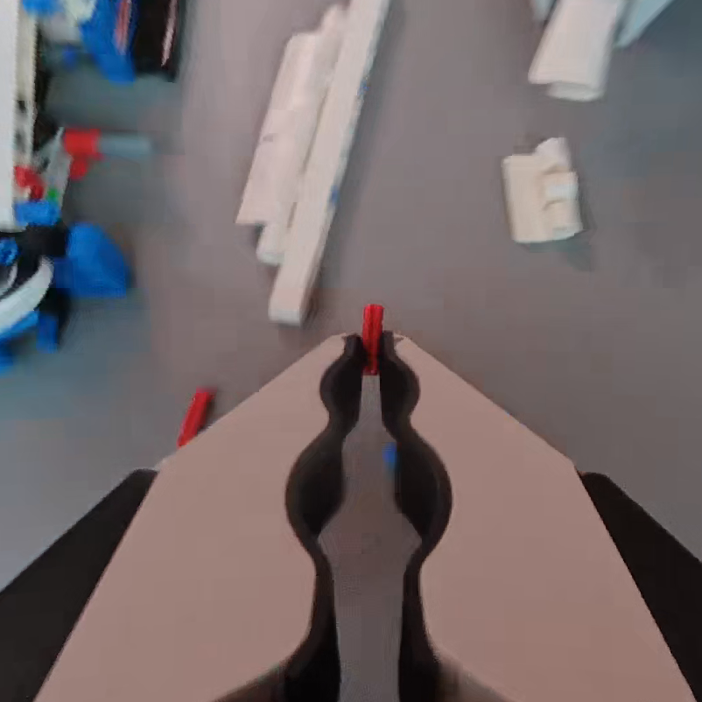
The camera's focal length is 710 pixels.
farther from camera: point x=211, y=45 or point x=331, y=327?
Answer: point x=211, y=45
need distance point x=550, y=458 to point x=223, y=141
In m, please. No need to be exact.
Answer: about 0.14 meters
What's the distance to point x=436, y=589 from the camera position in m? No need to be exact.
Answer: about 0.08 meters
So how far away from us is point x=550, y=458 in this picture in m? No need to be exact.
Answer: about 0.10 meters
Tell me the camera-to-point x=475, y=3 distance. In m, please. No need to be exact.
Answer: about 0.20 meters
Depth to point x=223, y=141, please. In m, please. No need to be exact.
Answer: about 0.20 meters
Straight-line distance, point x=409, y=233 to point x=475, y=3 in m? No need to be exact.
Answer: about 0.07 meters
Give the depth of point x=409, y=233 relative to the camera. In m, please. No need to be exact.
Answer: about 0.19 meters
